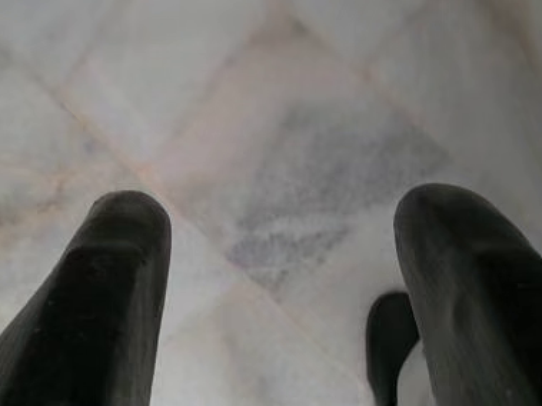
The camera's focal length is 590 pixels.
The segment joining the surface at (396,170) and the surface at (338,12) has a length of 188 mm.
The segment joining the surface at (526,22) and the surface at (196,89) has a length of 366 mm.
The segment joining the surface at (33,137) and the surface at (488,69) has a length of 516 mm.
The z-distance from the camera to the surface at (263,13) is 664 mm.
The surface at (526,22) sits 644 mm from the camera.
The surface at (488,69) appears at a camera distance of 643 mm.
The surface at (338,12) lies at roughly 658 mm from the camera.
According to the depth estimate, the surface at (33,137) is 680 mm from the camera.
